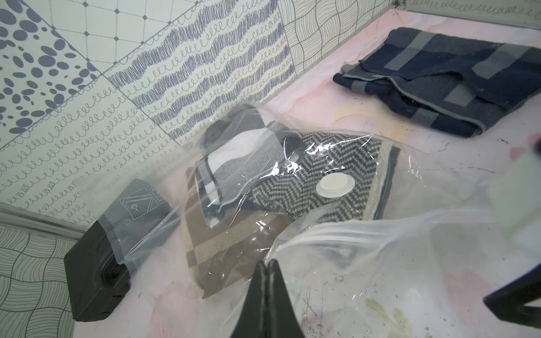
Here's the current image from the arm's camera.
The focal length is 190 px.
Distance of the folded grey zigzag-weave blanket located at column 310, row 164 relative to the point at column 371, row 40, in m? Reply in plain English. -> ~0.444 m
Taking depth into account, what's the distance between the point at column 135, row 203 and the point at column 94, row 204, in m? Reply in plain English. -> approx 0.232 m
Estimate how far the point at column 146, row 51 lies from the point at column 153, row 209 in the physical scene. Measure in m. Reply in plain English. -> Just about 0.317 m.
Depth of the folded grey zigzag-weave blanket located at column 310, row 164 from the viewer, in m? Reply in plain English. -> I'd say 0.331 m.
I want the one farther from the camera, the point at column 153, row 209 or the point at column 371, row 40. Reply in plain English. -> That's the point at column 371, row 40.
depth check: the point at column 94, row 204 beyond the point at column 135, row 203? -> Yes
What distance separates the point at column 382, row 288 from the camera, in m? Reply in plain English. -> It's 0.257 m away.
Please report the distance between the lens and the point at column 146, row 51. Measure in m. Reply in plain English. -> Maybe 0.404 m.
